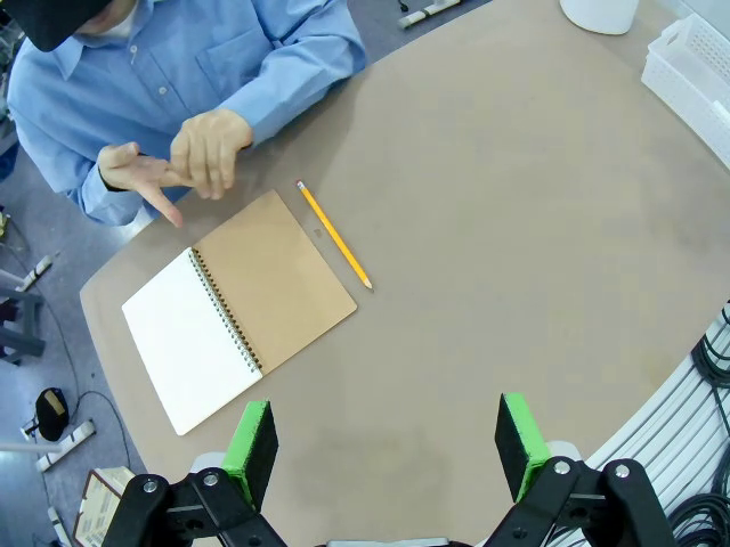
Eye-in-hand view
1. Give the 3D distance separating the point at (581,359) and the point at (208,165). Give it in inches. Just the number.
18.6
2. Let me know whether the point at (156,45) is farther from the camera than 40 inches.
No.
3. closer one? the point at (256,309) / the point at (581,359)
point at (581,359)
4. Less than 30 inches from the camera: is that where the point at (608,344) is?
Yes.
